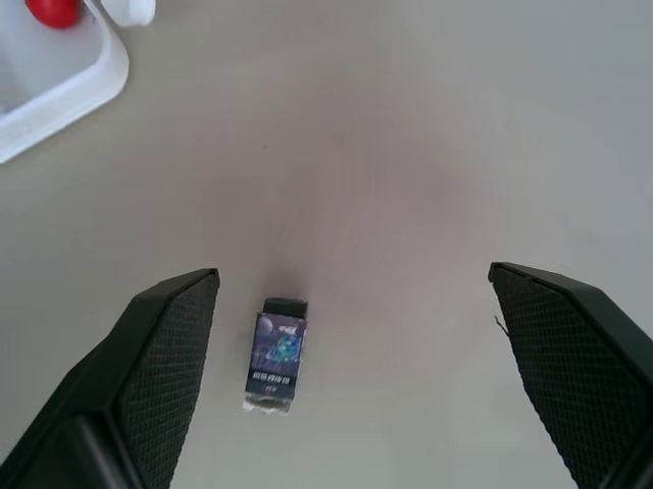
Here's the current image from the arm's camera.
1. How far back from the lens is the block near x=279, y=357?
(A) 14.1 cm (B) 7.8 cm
(A) 14.1 cm
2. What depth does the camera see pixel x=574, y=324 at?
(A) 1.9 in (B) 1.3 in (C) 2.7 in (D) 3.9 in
(C) 2.7 in
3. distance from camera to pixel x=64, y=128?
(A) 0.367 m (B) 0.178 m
(B) 0.178 m
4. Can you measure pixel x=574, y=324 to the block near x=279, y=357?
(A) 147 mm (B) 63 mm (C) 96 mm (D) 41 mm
(C) 96 mm
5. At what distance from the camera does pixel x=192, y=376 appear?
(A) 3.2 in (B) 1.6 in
(A) 3.2 in
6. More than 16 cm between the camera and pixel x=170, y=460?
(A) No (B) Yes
(A) No
